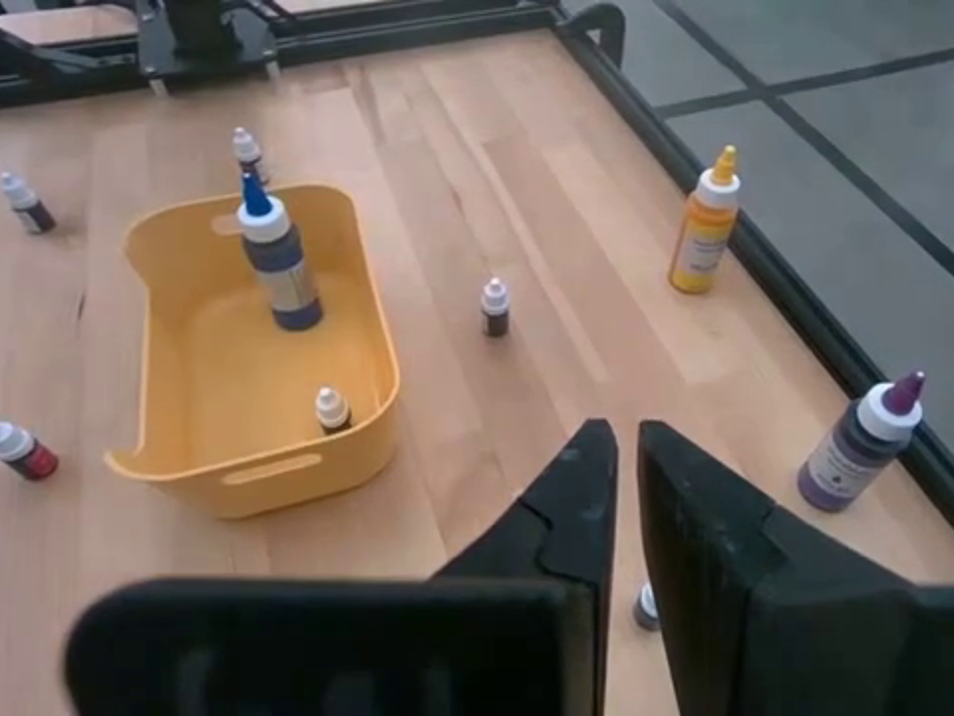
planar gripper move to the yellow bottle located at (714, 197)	9.6 centimetres right, 0.3 centimetres up
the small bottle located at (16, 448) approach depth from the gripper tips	22.1 centimetres
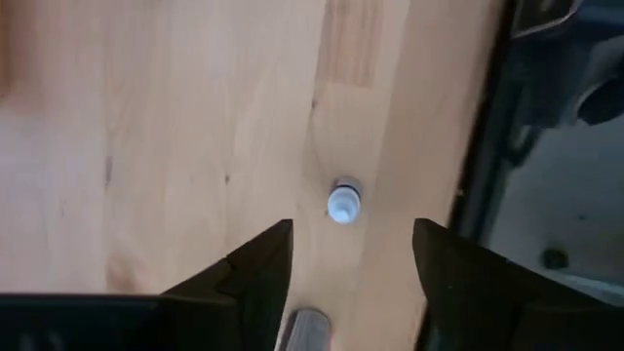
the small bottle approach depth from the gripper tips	5.9 centimetres
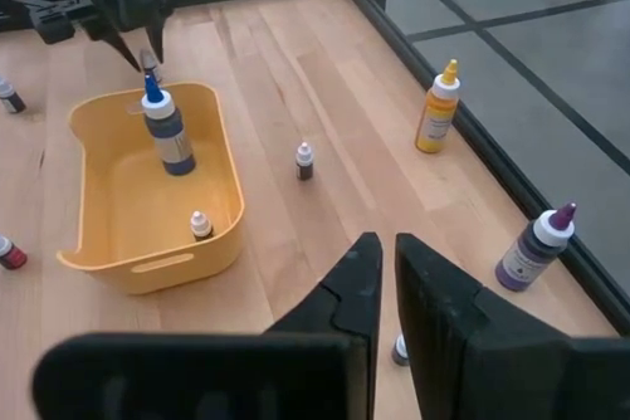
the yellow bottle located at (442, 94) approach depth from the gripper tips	35.0 centimetres
